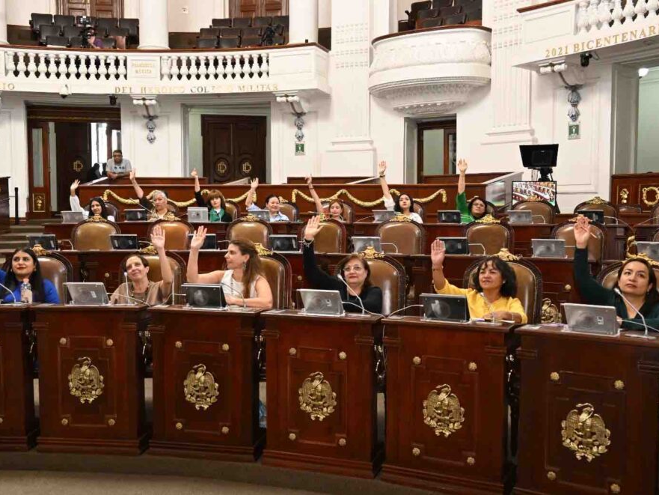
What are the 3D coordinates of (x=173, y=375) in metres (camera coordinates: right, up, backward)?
(-0.73, -0.60, -3.18)

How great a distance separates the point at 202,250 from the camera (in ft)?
17.6

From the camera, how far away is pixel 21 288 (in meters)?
3.78

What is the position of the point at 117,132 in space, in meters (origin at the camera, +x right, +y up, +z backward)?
(-4.35, 2.36, -13.86)

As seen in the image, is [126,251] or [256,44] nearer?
[126,251]

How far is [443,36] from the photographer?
1088 cm

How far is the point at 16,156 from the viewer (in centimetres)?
1274

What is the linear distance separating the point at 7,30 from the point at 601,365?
46.7 ft

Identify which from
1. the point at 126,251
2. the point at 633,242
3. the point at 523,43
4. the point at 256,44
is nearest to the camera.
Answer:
the point at 633,242

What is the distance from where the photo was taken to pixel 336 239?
603 cm

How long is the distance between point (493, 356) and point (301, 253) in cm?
276

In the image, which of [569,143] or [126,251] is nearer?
[126,251]

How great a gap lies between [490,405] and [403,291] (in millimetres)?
1375

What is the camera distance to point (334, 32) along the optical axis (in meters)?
12.5

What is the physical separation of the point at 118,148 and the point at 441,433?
40.2 feet

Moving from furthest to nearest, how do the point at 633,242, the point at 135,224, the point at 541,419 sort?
the point at 135,224 → the point at 633,242 → the point at 541,419

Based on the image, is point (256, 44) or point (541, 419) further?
point (256, 44)

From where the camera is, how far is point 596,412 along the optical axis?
8.19 ft

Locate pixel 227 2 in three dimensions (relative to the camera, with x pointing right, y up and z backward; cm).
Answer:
(-223, 531, -1472)

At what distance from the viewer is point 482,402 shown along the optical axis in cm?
269

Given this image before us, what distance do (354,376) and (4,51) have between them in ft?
37.3

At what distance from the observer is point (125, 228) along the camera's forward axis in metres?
7.07

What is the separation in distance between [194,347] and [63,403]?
2.30ft
